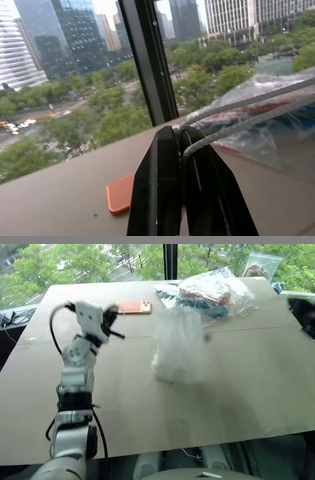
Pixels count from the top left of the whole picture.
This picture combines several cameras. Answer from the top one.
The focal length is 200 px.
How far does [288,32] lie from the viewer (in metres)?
0.999

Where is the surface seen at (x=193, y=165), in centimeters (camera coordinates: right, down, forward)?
(1.3, 1.6, 6.6)

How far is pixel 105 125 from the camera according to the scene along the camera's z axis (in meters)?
0.961

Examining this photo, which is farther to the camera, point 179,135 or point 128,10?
point 128,10

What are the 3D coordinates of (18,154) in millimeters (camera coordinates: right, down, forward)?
(-633, 162, 875)

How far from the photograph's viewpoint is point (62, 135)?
35.79 inches

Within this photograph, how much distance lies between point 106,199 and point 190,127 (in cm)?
25.1

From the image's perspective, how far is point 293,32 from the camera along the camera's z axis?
1.004m

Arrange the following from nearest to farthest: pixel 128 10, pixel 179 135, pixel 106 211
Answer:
pixel 179 135 < pixel 106 211 < pixel 128 10

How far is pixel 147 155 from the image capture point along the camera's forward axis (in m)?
0.073

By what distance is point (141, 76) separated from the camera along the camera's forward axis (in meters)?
0.917

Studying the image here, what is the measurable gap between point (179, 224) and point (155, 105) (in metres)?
0.888

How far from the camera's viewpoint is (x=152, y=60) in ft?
2.744

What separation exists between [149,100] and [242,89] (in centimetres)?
58.0

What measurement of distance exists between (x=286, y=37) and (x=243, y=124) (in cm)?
120.7

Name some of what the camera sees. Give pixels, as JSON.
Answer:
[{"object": "cord", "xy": [245, 102]}]

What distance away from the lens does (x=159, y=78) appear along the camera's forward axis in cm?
87.0

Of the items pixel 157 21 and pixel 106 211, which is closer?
pixel 106 211
